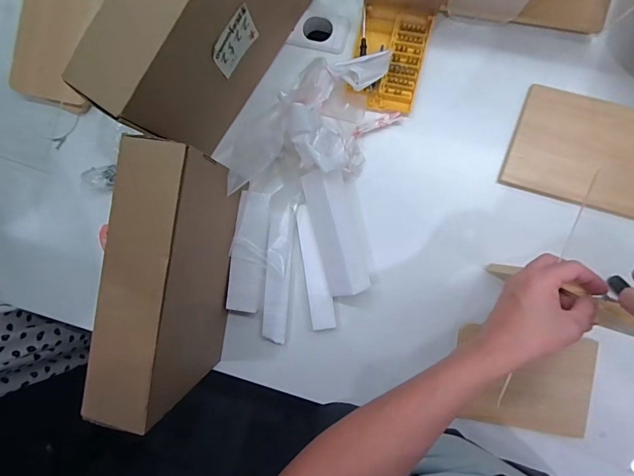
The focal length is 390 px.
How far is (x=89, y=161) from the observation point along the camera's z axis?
0.700 metres

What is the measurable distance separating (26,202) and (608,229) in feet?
3.289

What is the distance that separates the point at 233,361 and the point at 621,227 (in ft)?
2.141

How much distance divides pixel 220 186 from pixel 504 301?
14.97 inches

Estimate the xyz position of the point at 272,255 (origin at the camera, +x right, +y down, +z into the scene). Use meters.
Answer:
(-0.077, 0.031, 0.661)

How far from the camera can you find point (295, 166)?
2.154 ft

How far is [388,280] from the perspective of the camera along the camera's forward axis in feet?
2.232

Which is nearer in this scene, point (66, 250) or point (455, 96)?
point (455, 96)

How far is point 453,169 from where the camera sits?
0.660 m

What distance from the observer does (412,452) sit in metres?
0.369

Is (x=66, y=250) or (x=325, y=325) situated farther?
(x=66, y=250)

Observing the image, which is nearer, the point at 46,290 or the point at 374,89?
the point at 374,89

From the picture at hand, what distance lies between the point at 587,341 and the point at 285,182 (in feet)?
1.754

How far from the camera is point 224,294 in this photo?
2.110ft

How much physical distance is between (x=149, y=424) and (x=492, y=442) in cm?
53.4

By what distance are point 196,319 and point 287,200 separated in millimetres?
248

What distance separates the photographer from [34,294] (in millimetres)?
777

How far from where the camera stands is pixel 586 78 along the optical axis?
2.102ft

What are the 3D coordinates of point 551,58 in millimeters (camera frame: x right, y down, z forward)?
(357, -273, 640)

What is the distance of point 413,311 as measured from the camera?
0.680 meters

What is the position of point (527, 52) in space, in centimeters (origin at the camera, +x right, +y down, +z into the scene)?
(32.1, -28.4, 64.0)
